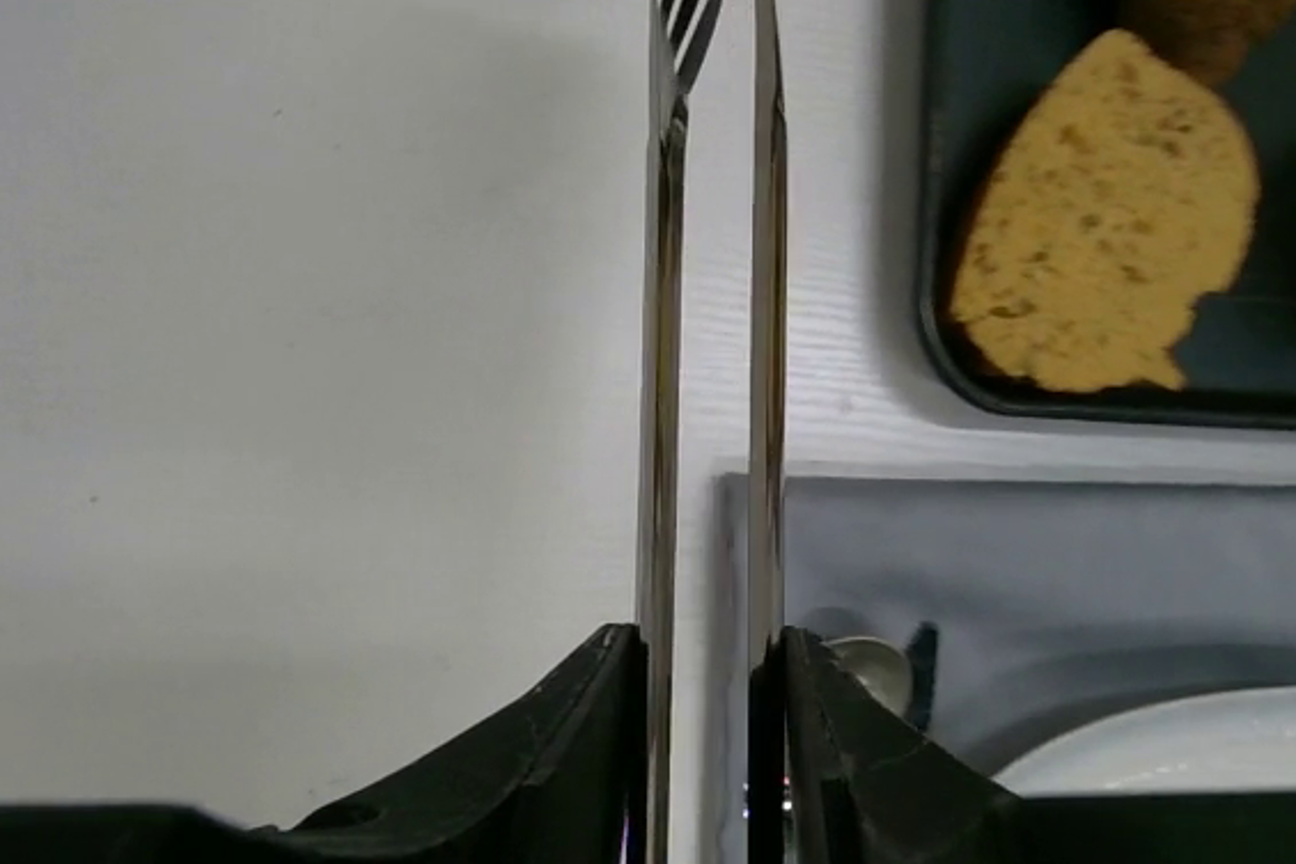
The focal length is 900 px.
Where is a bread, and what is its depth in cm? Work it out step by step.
Pixel: (1113, 214)
Endpoints: (1036, 381), (1185, 78)
Apparent size = sqrt((1185 - 1036)^2 + (381 - 78)^2) = 338 px
Actual size ≈ 10.8 cm
Distance from the camera = focal length * actual size / apparent size = 900 * 10.8 / 338 = 28.8 cm
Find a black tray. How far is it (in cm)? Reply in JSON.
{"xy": [1287, 349], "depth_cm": 35.0}
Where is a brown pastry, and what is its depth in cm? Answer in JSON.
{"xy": [1200, 28], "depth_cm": 29.7}
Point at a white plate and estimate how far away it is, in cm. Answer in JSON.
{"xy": [1281, 739], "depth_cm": 34.5}
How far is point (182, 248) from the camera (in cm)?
25.6
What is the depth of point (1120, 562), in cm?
32.8
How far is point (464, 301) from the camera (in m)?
0.277
